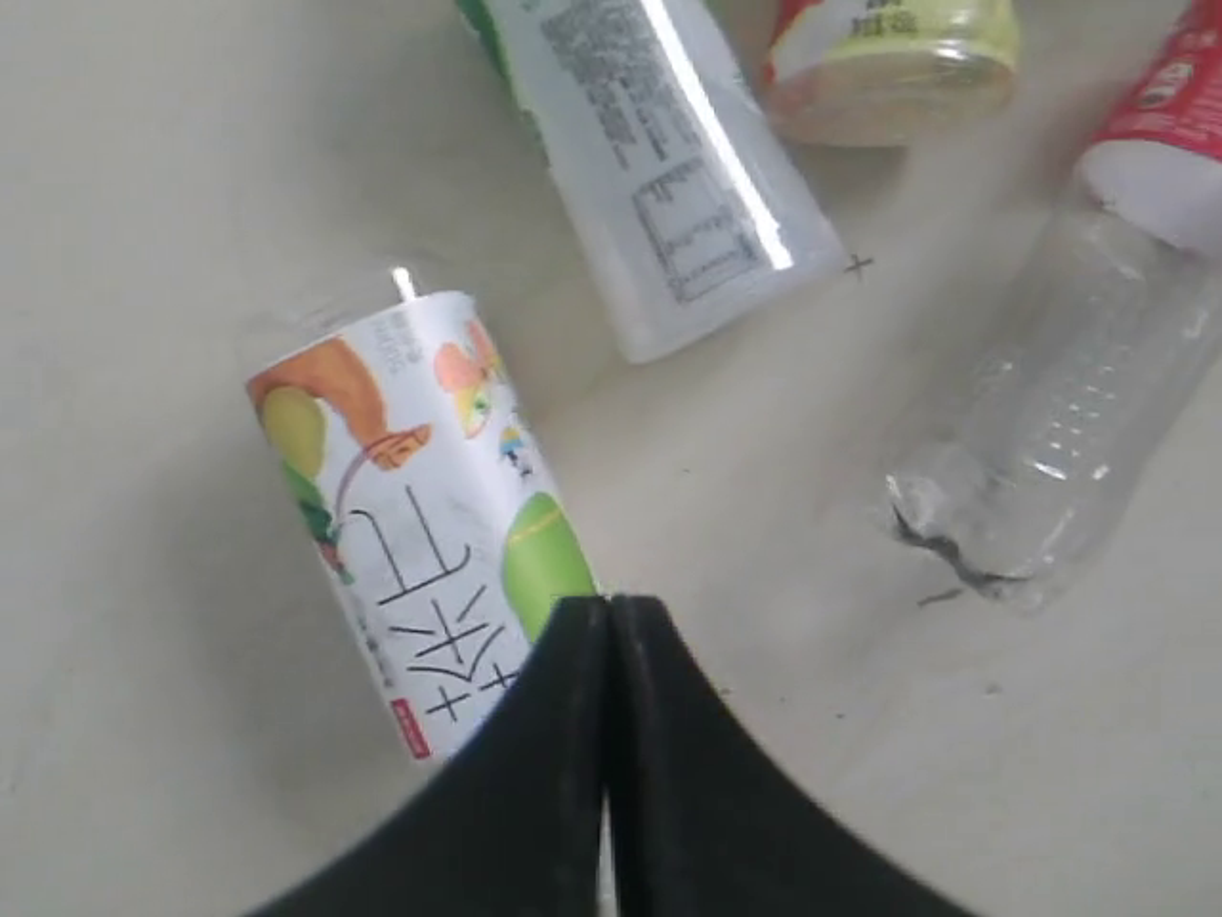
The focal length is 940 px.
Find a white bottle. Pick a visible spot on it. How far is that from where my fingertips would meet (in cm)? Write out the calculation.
Where the fingertips would meet: pixel (620, 666), depth ≈ 12.0 cm
White bottle: pixel (659, 161), depth ≈ 22.9 cm
Forward = object depth - fingertip depth = 22.9 - 12.0 = 10.9 cm
Right of the fingertips ≈ 1.1 cm
Down from the fingertips ≈ -9.4 cm
Straight-line distance = √(forward² + right² + down²) = √(10.9² + 1.1² + (-9.4)²) = 14.4 cm
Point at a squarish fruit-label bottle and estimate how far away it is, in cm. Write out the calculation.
Position in the image: (411, 526)
Opposite edges: (322, 556), (543, 457)
Size in the image = √((543 - 322)² + (556 - 457)²) = 242 px
Actual size ≈ 6.2 cm
Depth = focal length · actual size / size in the image = 940 · 6.2 / 242 = 24.1 cm
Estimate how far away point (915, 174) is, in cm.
28.2
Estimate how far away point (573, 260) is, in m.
0.291
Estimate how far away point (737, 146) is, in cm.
23.4
